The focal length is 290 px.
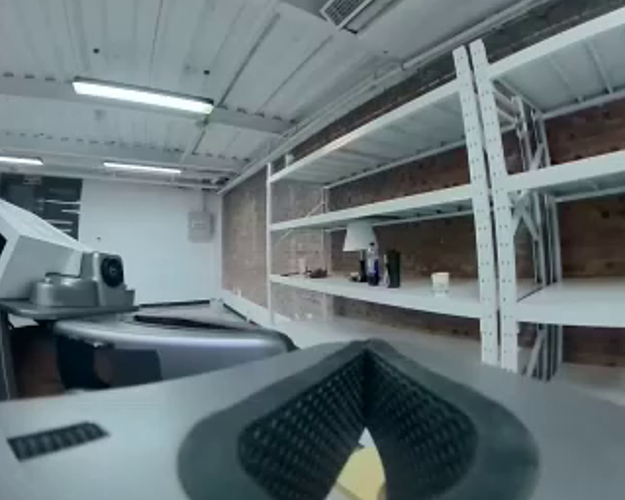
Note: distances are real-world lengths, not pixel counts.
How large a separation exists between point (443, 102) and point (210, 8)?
183.0 cm

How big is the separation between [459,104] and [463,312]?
877mm

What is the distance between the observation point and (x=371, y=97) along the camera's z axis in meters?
2.358

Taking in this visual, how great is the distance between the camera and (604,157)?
0.534 meters

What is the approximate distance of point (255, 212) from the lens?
4.932m

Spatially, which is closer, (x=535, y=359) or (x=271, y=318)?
(x=535, y=359)

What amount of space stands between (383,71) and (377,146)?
790 mm

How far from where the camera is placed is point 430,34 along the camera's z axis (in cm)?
146.8

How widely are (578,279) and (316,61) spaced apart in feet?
8.536

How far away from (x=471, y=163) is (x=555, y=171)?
0.990 ft

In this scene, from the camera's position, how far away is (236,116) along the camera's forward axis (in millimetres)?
3428

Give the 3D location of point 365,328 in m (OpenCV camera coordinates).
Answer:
(0.410, 0.634, 2.352)

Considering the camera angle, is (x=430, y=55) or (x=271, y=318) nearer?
(x=430, y=55)

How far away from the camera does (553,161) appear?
3.692 ft

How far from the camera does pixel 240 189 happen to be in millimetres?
5649

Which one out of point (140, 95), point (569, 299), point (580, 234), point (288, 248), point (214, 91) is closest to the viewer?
point (569, 299)

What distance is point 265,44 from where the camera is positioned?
6.970 feet

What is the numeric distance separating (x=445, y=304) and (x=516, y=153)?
3.129 feet

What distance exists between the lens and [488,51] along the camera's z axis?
1.354 meters

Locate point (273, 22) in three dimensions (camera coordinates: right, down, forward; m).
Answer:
(-0.360, -1.689, 1.860)

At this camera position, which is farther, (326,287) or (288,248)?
(288,248)

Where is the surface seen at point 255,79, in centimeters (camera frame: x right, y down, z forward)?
(-62.3, -168.3, 268.8)

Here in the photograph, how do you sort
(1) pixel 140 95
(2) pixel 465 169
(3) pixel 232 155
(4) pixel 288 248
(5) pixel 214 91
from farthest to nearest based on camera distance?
(3) pixel 232 155 > (4) pixel 288 248 > (5) pixel 214 91 > (1) pixel 140 95 > (2) pixel 465 169
